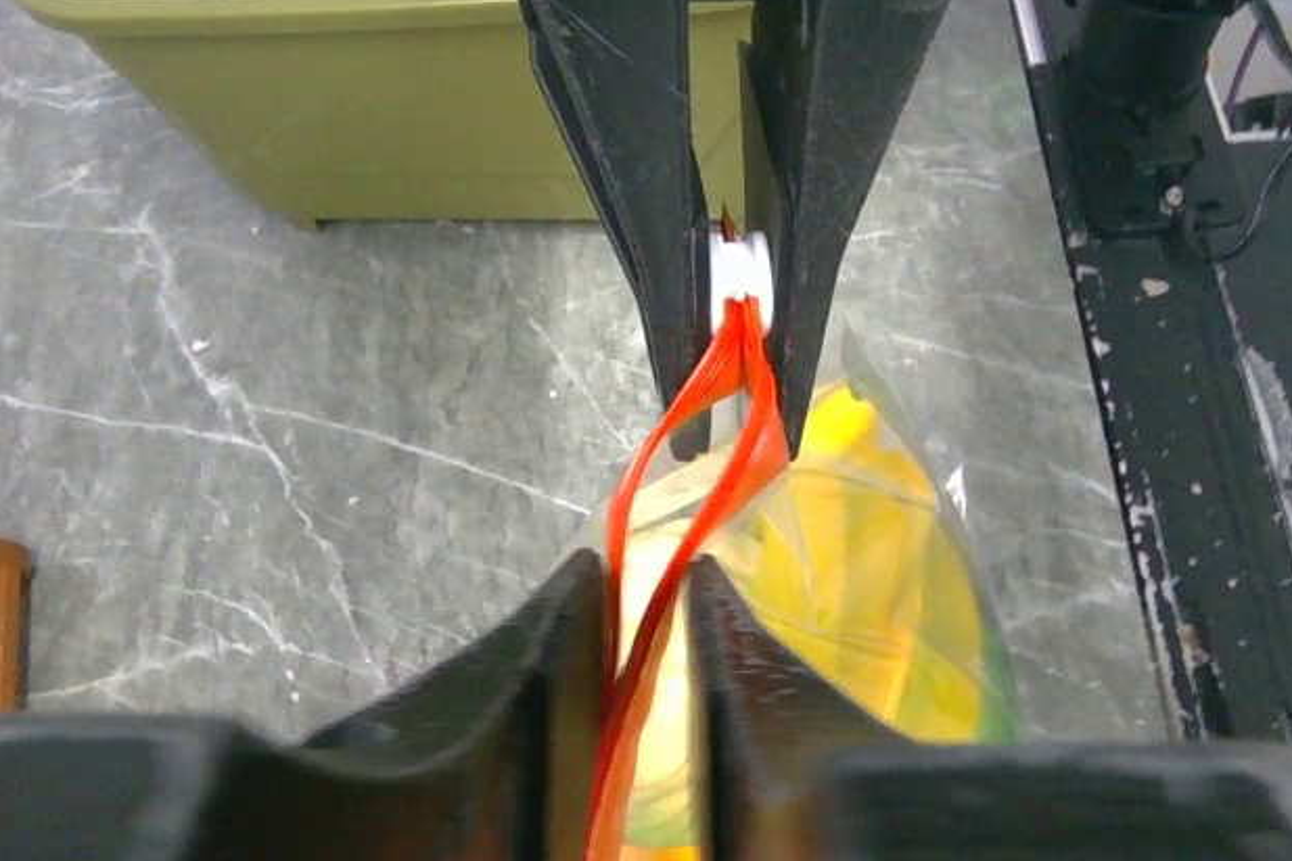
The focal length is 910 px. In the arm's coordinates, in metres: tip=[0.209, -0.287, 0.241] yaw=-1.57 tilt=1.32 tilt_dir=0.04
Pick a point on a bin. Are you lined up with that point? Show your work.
Bin: pixel (335, 70)
Going straight down, the gripper lands at: (763, 756)
Gap right in the picture ≈ -0.152 m
Gap up in the picture ≈ 0.246 m
Picture right, in the arm's axes = (cos(yaw), sin(yaw)) = (cos(-1.57), sin(-1.57)) = (0.001, -1.000)
Picture up, in the arm's axes = (-sin(yaw), cos(yaw)) = (1.000, 0.001)
Move = gap right × picture right + gap up × picture up = -0.152 × (0.001, -1.000) + 0.246 × (1.000, 0.001) = (0.246, 0.152) m
Goal = tip + move = (0.209, -0.287) + (0.246, 0.152) = (0.455, -0.135) m
Distance to move = √(0.246² + 0.152²) = 0.289 m
Lined up (within 0.02 m)? 0.289 ≥ 0.02, so no
